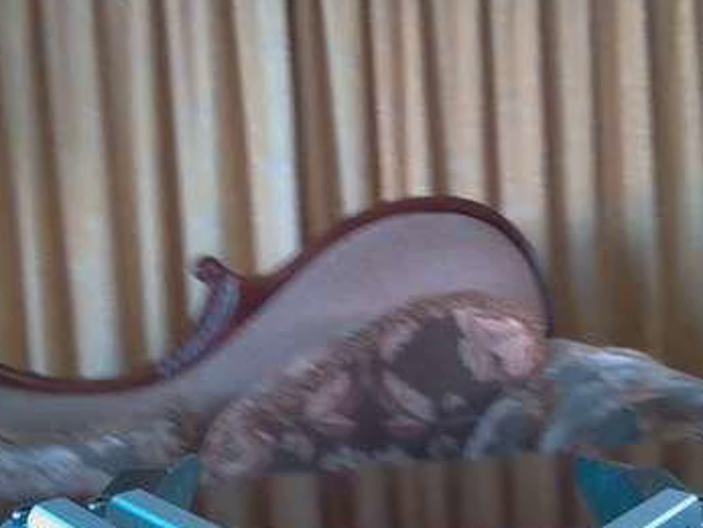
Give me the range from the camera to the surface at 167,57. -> 2.344 metres
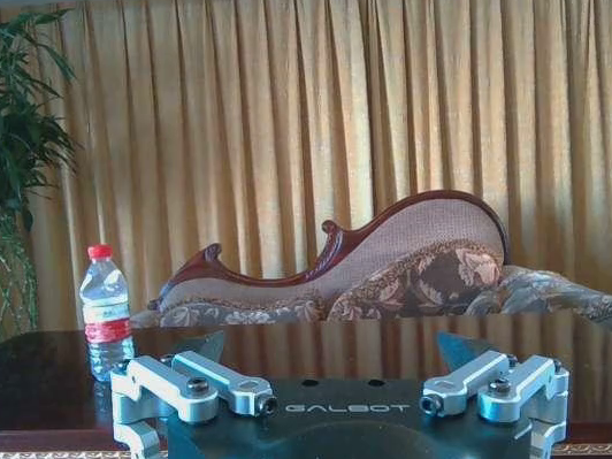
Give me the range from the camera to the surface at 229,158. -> 2.698 metres
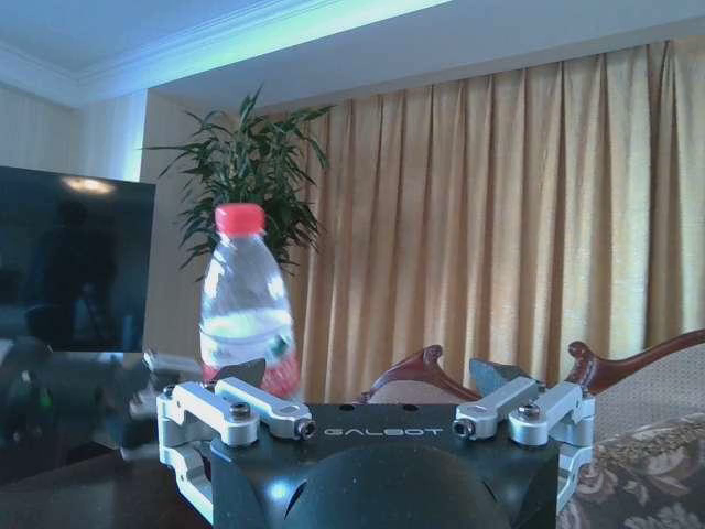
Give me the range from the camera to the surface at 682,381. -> 1.394 metres
